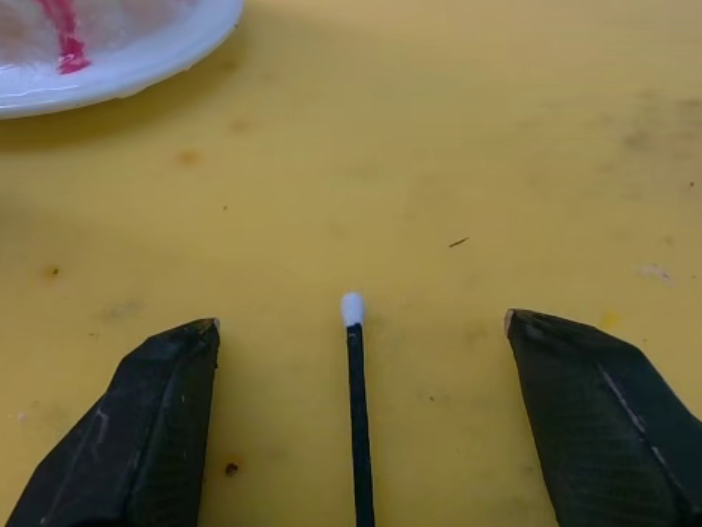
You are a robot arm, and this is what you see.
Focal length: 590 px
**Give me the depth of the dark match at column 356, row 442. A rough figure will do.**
Close to 9 centimeters.

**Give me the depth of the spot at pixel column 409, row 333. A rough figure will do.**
Close to 11 centimeters.

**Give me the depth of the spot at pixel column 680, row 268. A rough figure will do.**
Close to 13 centimeters.

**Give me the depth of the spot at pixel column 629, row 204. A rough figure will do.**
Close to 14 centimeters.

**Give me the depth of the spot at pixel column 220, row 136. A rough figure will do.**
Close to 15 centimeters.

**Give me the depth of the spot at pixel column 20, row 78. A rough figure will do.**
Close to 14 centimeters.

